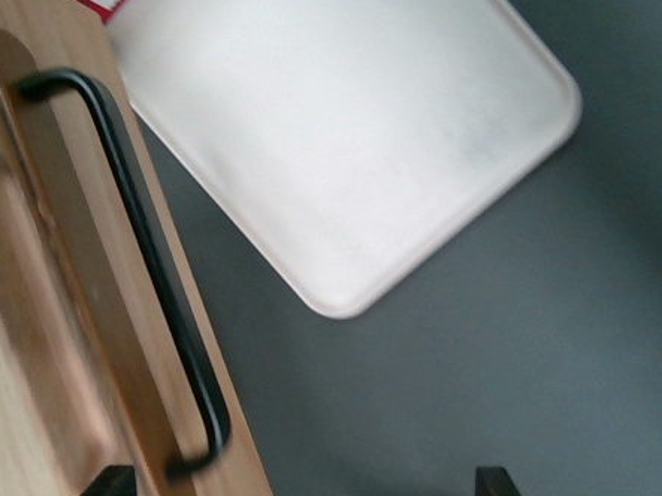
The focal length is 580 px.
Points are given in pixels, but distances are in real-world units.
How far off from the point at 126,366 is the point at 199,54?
347 millimetres

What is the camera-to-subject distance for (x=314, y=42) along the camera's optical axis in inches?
18.16

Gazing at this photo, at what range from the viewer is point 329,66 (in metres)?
0.462

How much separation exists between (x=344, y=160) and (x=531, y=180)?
0.483 ft

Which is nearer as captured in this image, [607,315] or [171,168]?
[607,315]

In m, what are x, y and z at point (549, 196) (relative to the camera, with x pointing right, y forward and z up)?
(0.170, 0.449, 0.040)

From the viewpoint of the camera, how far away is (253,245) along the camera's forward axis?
1.612ft

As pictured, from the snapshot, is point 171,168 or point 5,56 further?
point 171,168

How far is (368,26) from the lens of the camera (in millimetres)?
453

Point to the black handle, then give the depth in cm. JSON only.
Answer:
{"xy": [160, 262], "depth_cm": 20.3}

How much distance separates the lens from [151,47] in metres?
0.482

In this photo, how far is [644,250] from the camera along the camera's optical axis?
0.443 metres

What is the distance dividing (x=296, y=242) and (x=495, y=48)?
0.216m

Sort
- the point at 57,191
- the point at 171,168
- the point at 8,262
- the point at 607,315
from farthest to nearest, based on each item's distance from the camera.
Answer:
1. the point at 171,168
2. the point at 607,315
3. the point at 57,191
4. the point at 8,262

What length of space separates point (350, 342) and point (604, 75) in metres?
0.287

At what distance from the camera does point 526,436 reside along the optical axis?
0.476 m

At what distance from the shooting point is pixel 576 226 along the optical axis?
449 millimetres

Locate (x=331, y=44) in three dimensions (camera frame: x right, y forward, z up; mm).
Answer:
(0, 459, 159)
